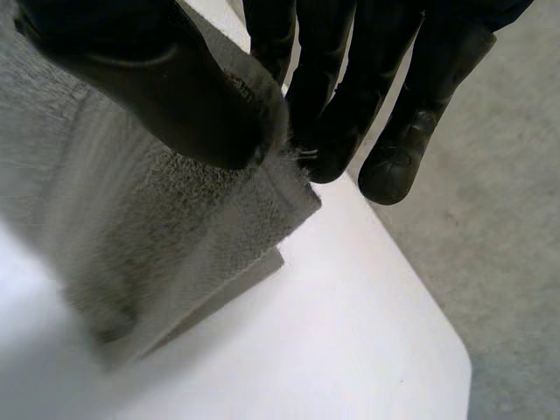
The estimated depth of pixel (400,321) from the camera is 20 in.
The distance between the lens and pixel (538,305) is 22 in.
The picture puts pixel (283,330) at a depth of 13 in.
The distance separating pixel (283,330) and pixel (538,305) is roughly 19 in.
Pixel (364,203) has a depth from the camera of 26 in.
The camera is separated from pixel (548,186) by 20 in.
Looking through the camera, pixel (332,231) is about 20 in away.
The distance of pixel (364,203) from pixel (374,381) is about 13 in.
